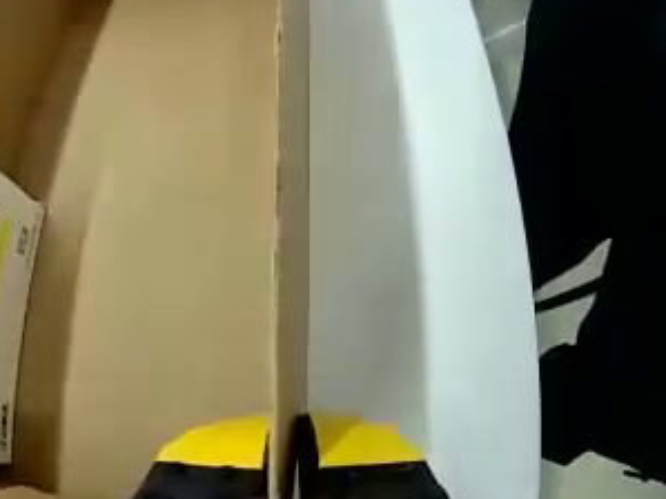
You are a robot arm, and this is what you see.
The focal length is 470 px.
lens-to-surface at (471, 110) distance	19 centimetres
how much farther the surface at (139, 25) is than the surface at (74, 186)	3 centimetres
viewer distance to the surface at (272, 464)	8 centimetres
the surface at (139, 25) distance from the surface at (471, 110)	18 centimetres
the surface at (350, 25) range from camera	22 centimetres
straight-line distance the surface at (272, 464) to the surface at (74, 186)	17 centimetres
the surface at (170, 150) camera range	19 centimetres
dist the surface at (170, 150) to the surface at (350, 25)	11 centimetres
